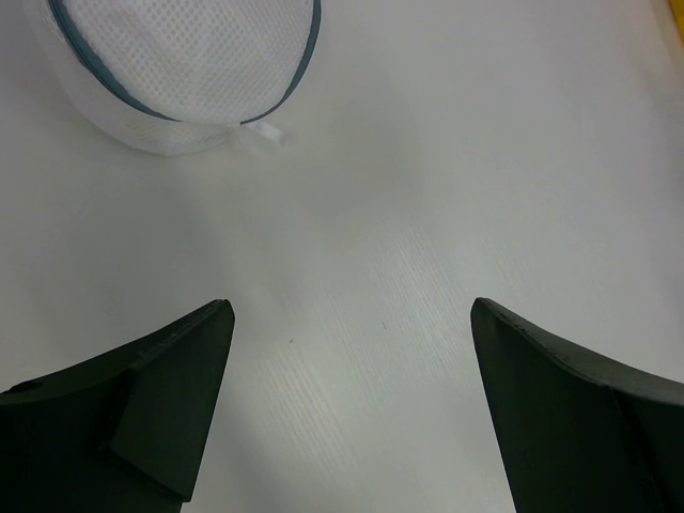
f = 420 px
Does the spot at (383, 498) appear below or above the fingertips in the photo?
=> Below
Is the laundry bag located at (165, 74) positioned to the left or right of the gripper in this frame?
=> Left
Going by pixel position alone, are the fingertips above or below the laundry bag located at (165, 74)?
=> Below
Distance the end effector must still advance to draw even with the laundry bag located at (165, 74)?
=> 164 mm
